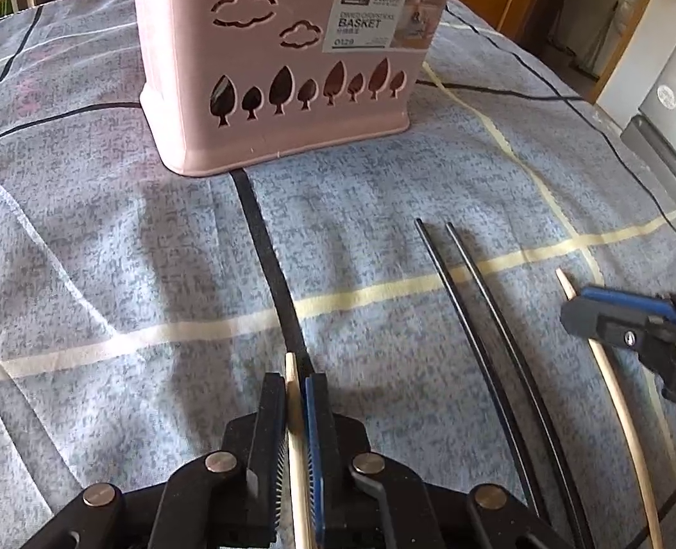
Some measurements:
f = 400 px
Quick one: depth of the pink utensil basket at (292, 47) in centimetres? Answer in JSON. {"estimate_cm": 14.7}
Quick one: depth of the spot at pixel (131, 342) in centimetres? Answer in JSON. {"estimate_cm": 12.1}
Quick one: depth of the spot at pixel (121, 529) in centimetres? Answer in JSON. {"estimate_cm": 5.7}
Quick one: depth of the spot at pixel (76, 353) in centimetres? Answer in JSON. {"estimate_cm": 11.4}
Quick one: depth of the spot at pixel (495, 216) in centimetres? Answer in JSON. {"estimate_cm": 19.4}
